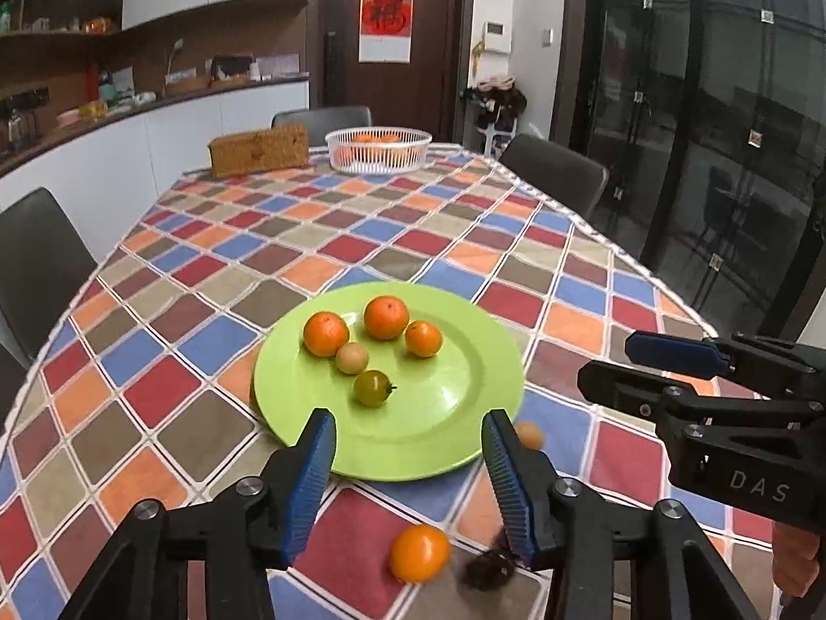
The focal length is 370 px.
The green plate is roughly 20.7 cm across.
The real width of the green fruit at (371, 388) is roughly 2.7 cm.
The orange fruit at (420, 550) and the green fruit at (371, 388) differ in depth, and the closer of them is the orange fruit.
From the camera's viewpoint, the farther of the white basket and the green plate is the white basket.
